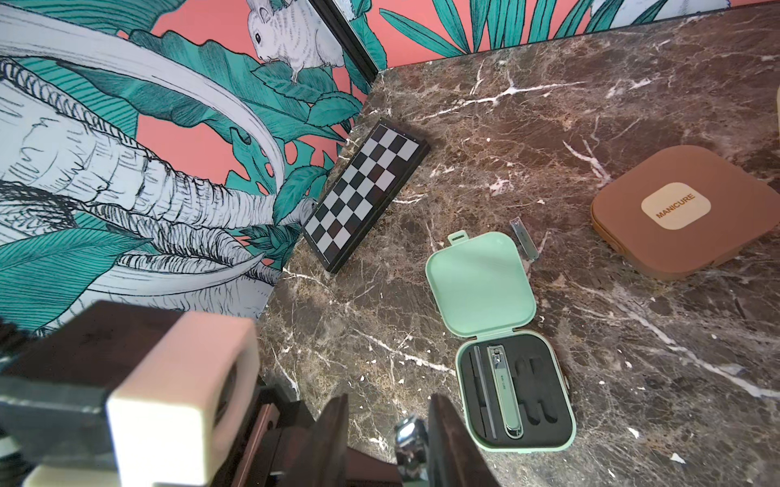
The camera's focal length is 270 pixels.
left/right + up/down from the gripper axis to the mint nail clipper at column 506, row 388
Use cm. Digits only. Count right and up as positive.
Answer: 13.0, -17.3
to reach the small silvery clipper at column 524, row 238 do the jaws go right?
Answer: Yes.
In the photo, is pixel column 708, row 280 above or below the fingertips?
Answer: Above.
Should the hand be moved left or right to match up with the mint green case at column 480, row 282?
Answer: right
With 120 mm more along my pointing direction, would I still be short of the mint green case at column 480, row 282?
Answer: Yes.
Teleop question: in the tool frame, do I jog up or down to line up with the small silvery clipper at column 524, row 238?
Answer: down
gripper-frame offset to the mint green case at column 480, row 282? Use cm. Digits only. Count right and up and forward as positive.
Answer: 10.7, -8.6, 20.7
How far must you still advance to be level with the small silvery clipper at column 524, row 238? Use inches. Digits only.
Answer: 10.2
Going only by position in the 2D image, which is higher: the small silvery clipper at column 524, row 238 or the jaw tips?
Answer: The small silvery clipper at column 524, row 238.
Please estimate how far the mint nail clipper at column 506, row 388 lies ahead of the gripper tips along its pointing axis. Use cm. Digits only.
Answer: 14.4
